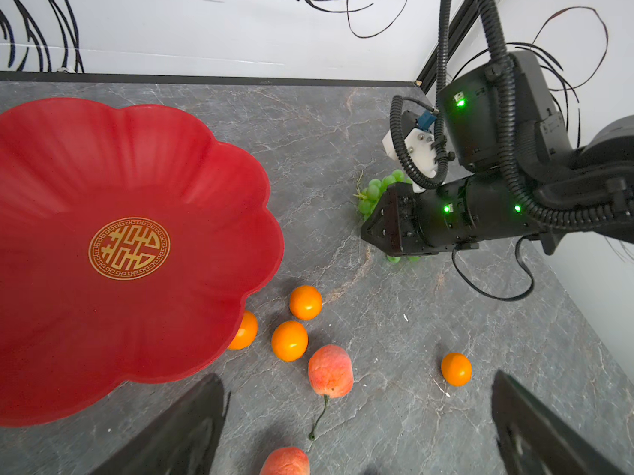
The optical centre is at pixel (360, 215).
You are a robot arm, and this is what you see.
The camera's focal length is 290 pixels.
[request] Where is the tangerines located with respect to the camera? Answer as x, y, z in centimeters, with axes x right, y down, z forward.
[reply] (-5.3, 7.4, 28.4)
